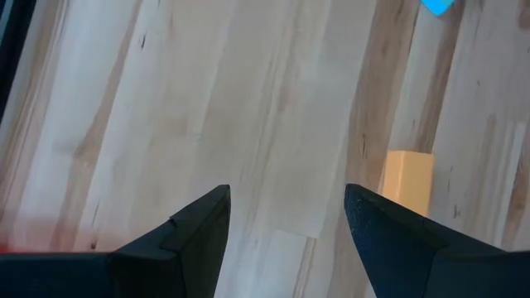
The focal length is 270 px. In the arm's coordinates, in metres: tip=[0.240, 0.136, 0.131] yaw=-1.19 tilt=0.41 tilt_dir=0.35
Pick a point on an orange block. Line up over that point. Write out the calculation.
Orange block: at (407, 175)
Where the gripper would land: (276, 181)
Gap right in the image: about 0.113 m
Gap up in the image: about 0.004 m
Image right, in the arm's axes = (cos(yaw), sin(yaw)) = (cos(-1.19), sin(-1.19)) = (0.372, -0.928)
Image up, in the arm's axes = (-sin(yaw), cos(yaw)) = (0.928, 0.372)
Move = gap right * image right + gap up * image up = 0.113 * (0.372, -0.928) + 0.004 * (0.928, 0.372) = (0.046, -0.103) m
New position = tip + move = (0.240, 0.136) + (0.046, -0.103) = (0.286, 0.033) m
Length of the move = sqrt(0.046^2 + (-0.103)^2) = 0.113 m
Lined up already (within 0.02 m)? 0.113 >= 0.02, so no
